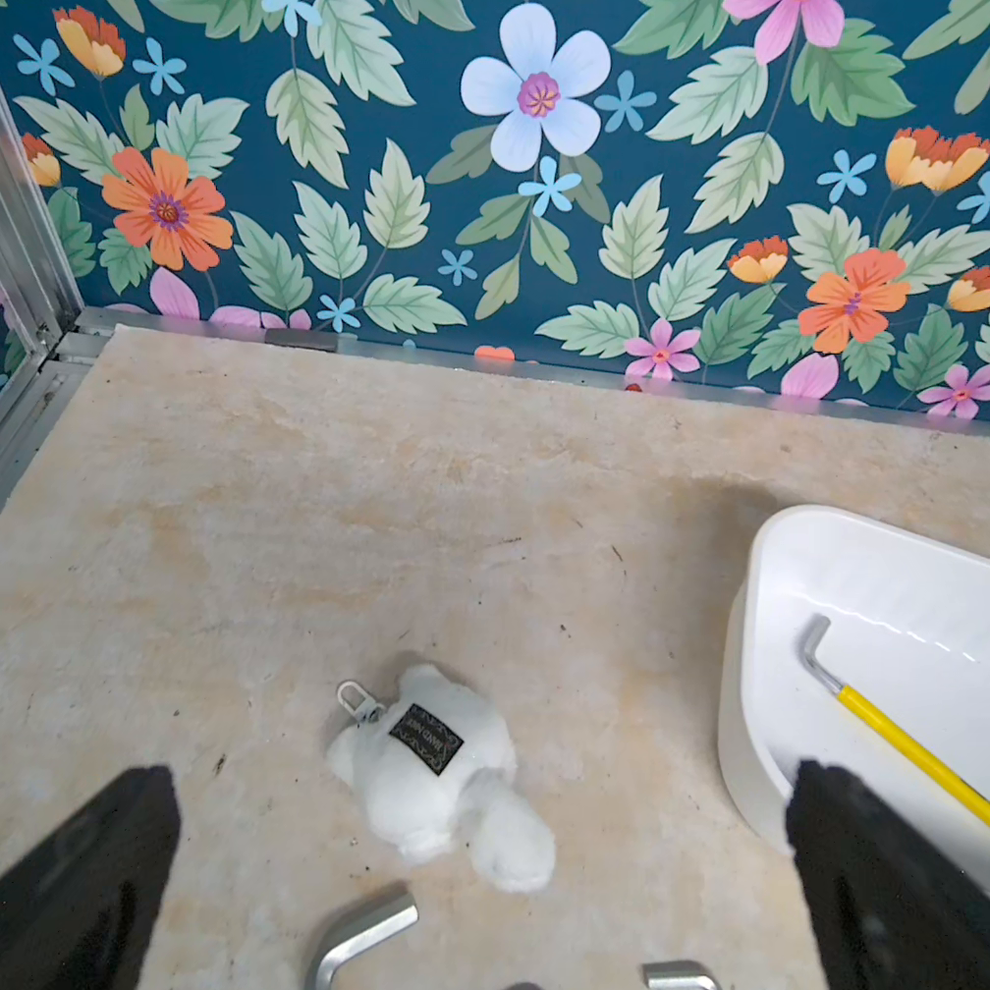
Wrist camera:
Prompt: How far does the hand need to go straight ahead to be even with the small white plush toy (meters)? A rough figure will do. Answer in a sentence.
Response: The remaining forward travel before the fingers are even with the small white plush toy is 0.13m.

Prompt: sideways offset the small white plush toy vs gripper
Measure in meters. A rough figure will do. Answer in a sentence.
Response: The side offset from the fingertips to the small white plush toy works out to 0.03m left.

